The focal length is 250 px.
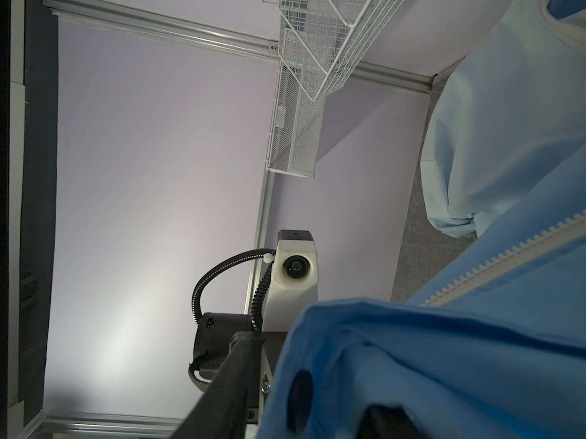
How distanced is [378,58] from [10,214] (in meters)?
2.266

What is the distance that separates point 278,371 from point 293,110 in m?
0.624

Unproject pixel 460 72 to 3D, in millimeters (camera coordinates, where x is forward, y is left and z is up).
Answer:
(346, -242, 199)

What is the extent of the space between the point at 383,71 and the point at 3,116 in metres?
2.177

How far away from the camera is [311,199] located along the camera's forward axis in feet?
2.267

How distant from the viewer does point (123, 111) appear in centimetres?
63.0

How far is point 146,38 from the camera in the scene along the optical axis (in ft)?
1.992

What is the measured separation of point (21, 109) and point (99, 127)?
1.591 m

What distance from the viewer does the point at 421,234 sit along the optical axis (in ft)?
1.896

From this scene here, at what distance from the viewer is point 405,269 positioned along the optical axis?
2.054 feet

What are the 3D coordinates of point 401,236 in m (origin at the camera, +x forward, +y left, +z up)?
(0.716, -0.318, -0.044)

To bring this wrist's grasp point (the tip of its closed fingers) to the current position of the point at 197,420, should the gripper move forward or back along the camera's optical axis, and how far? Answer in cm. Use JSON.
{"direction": "back", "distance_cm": 3.1}

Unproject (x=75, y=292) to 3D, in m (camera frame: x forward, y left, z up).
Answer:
(0.691, 0.594, -0.186)

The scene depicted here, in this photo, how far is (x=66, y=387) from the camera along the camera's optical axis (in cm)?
72.8

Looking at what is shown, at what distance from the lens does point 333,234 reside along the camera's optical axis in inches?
27.82

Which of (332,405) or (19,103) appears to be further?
(19,103)

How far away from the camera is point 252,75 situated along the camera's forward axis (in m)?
0.634

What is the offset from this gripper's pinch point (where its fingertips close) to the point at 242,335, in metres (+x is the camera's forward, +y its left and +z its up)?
(0.131, 0.046, -0.050)

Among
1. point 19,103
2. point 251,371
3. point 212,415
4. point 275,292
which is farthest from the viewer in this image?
point 19,103

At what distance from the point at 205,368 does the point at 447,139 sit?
0.416m

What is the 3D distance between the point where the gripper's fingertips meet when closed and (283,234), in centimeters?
11.4

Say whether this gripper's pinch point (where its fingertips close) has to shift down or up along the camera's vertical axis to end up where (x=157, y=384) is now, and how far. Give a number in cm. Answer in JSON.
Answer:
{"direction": "down", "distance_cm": 40.3}

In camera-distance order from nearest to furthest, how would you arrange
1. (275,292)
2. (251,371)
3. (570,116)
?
1. (251,371)
2. (275,292)
3. (570,116)

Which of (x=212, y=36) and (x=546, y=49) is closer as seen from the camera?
(x=546, y=49)

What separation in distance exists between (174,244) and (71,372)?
458mm

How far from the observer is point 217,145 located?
655 millimetres

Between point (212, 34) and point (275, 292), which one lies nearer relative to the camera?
point (275, 292)
